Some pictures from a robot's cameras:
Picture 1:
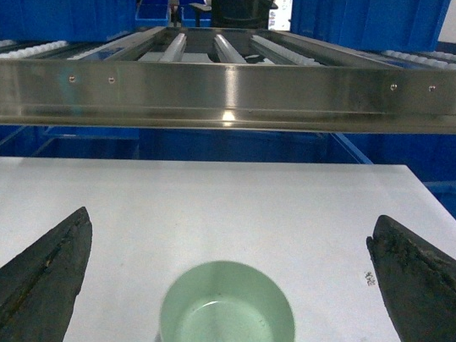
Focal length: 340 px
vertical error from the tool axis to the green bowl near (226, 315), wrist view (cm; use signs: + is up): -25.2
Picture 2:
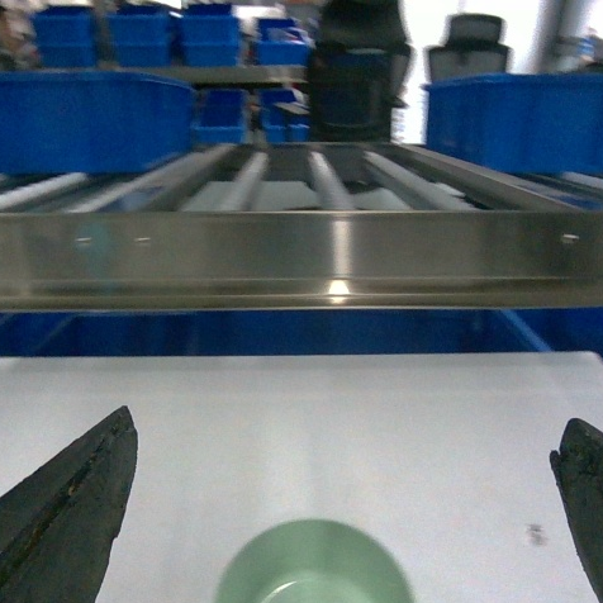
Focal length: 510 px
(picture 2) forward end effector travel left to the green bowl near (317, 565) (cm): 14.1
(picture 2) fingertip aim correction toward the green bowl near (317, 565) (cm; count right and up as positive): -0.1, -25.9
